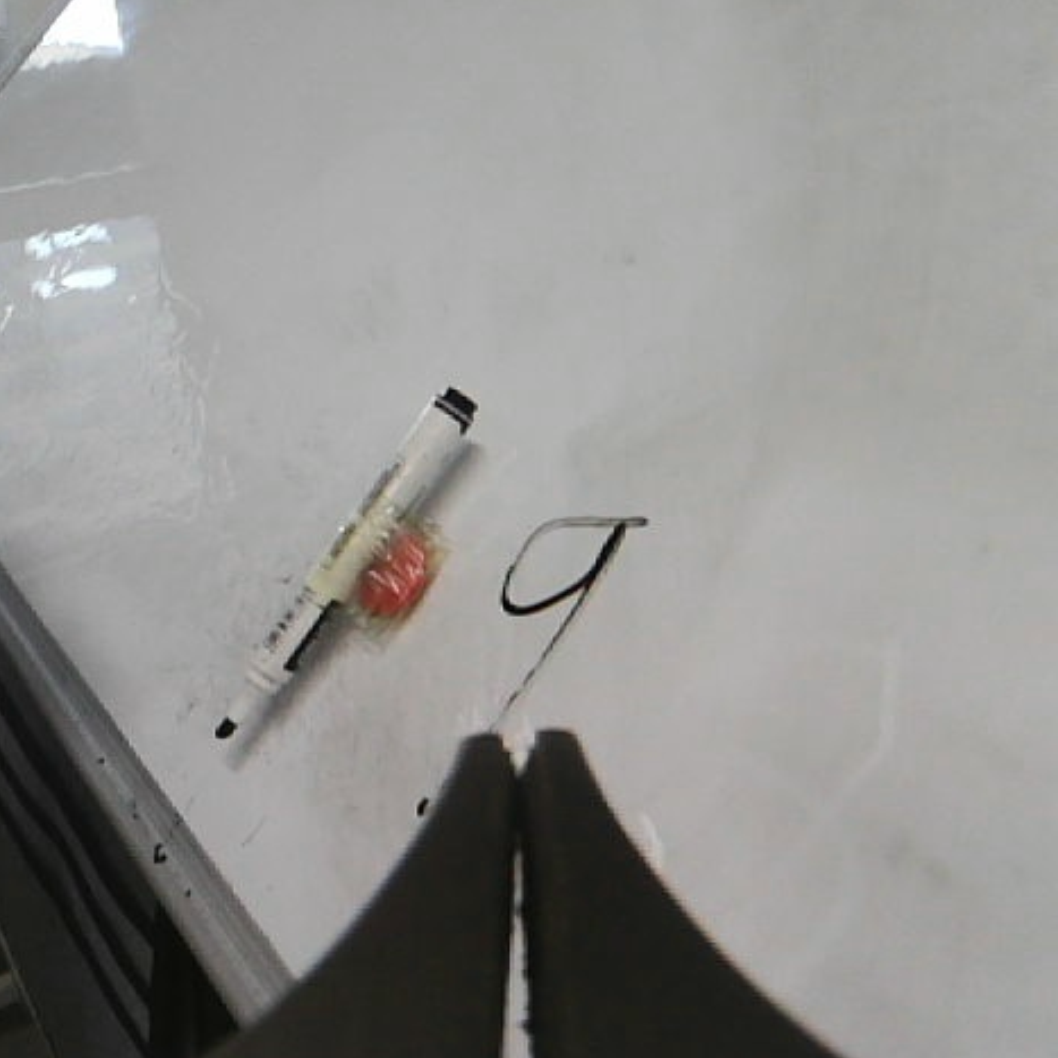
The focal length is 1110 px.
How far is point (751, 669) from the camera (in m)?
0.289
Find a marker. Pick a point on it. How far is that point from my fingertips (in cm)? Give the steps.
Where the fingertips would meet: pixel (531, 812), depth ≈ 11.7 cm
Marker: pixel (438, 433), depth ≈ 36.3 cm
Forward = object depth - fingertip depth = 36.3 - 11.7 = 24.6 cm
Right of the fingertips ≈ -2.9 cm
Down from the fingertips ≈ -5.7 cm
Straight-line distance = √(forward² + right² + down²) = √(24.6² + (-2.9)² + (-5.7)²) = 25.4 cm
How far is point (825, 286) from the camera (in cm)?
33.3
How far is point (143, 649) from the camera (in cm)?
44.0
